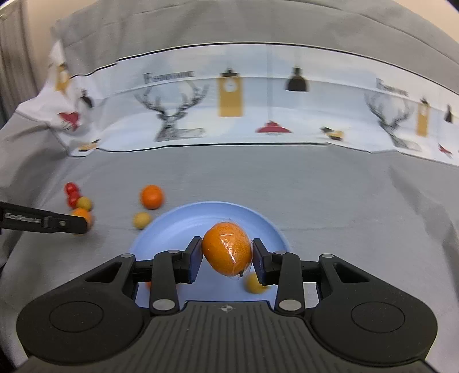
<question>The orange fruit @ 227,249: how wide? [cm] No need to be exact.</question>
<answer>3 centimeters</answer>
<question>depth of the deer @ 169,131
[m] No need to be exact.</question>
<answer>0.51 meters</answer>
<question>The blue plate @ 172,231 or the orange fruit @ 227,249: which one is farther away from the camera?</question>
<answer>The blue plate</answer>
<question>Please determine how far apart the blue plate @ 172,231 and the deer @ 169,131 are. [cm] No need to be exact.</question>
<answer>31 centimeters</answer>
